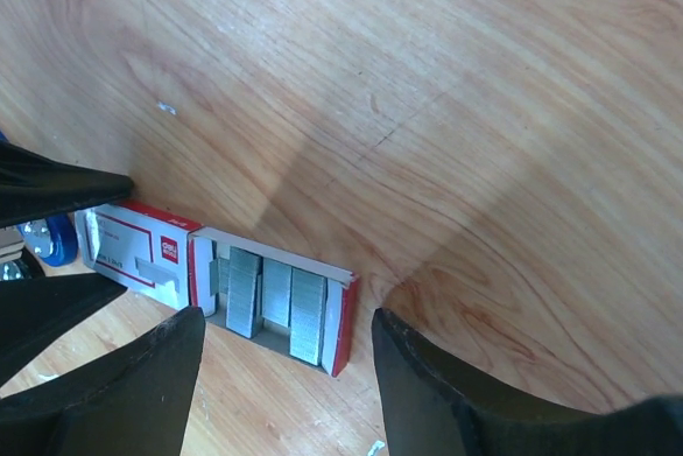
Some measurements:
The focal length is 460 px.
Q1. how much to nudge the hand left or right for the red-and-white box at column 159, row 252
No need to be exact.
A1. Left by 5 centimetres

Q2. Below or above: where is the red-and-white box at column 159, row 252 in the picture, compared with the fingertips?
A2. Above

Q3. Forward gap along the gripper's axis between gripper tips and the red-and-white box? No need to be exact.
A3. 4 centimetres

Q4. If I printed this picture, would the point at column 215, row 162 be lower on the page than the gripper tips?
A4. No

